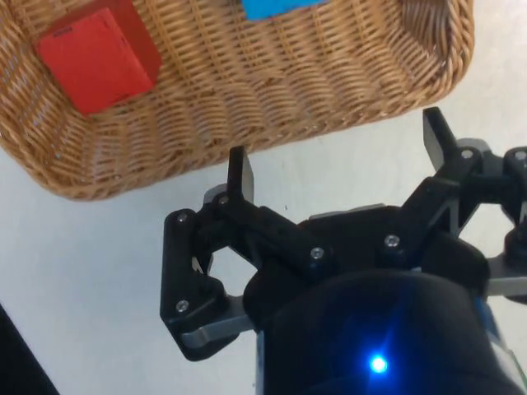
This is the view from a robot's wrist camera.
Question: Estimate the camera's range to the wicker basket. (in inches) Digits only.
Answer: 13.9

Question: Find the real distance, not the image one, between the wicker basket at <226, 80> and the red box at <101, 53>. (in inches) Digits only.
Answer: 3.8

